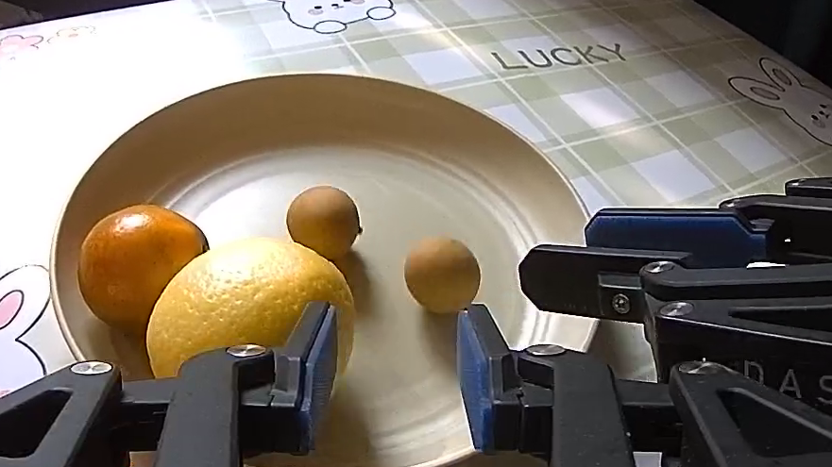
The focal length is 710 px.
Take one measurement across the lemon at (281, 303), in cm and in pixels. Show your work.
Real span ≈ 5.5 cm
Edges: (153, 309), (352, 301)
Apparent span = √((352 - 153)² + (309 - 301)²) = 199 px
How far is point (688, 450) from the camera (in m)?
0.079
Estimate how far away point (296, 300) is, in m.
0.180
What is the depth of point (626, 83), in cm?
39.2
